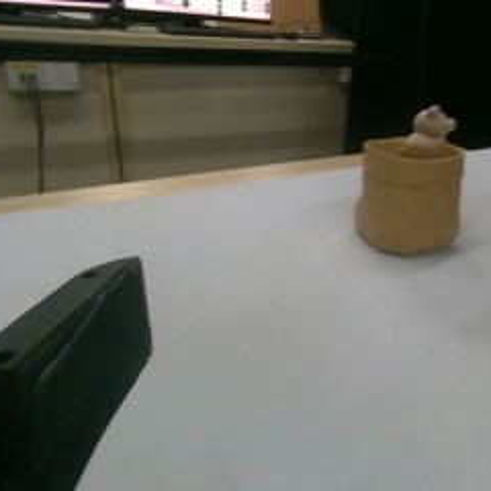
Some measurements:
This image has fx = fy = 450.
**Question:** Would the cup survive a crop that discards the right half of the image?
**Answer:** no

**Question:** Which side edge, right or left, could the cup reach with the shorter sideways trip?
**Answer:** right

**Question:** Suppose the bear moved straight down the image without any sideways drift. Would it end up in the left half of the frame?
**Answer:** no

